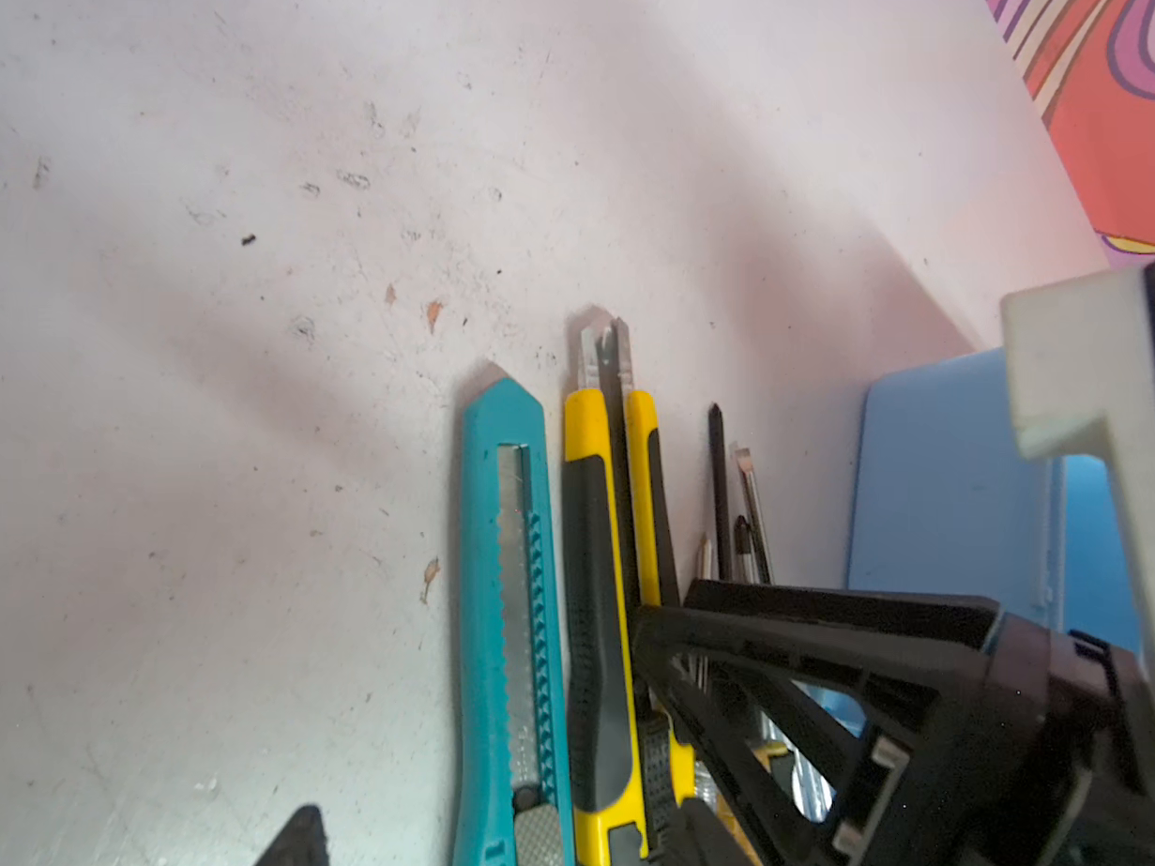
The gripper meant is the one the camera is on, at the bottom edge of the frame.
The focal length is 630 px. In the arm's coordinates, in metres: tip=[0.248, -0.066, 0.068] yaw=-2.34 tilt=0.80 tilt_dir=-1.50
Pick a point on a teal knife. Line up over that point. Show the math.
Teal knife: at (509, 632)
Where the gripper would land: (333, 745)
Offset right in the image ≈ 0.045 m
Offset up in the image ≈ 0.021 m
Image right, in the arm's axes = (cos(yaw), sin(yaw)) = (cos(-2.34), sin(-2.34)) = (-0.696, -0.718)
Image up, in the arm's axes = (-sin(yaw), cos(yaw)) = (0.718, -0.696)
Move = offset right × image right + offset up × image up = 0.045 × (-0.696, -0.718) + 0.021 × (0.718, -0.696) = (-0.016, -0.047) m
Target = tip + move = (0.248, -0.066) + (-0.016, -0.047) = (0.232, -0.113) m
Length of the move = √((-0.016)² + (-0.047)²) = 0.050 m
Already lined up (within 0.02 m)? 0.050 ≥ 0.02, so no
